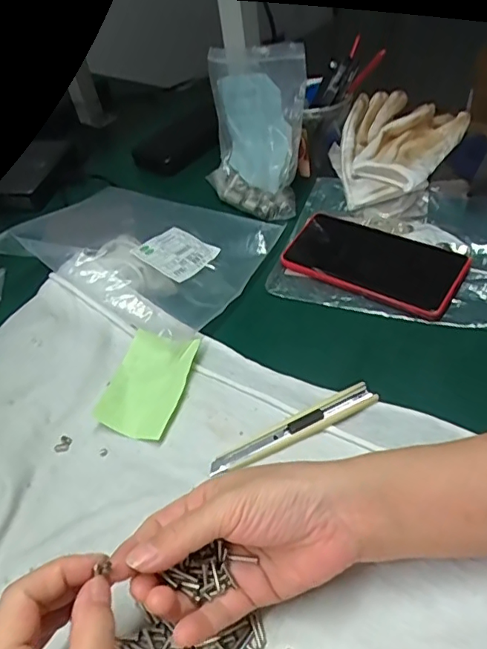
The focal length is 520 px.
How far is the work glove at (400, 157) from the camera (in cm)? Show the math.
Endpoints: (331, 150), (453, 149)
Physical span ≈ 14.0 cm
Span in the image = √((453 − 331)² + (150 − 149)²) = 122 px
Depth = focal length × physical span / span in the image = 520 × 14.0 / 122 = 59.7 cm
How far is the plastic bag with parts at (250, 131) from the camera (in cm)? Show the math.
Endpoints: (263, 45), (262, 220)
Physical span ≈ 19.9 cm
Span in the image = √((263 − 262)² + (220 − 45)²) = 175 px
Depth = focal length × physical span / span in the image = 520 × 19.9 / 175 = 59.1 cm
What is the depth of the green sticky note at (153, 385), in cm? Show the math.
Endpoints: (170, 338), (122, 435)
Physical span ≈ 9.0 cm
Span in the image = √((170 − 122)² + (435 − 338)²) = 108 px
Depth = focal length × physical span / span in the image = 520 × 9.0 / 108 = 43.3 cm
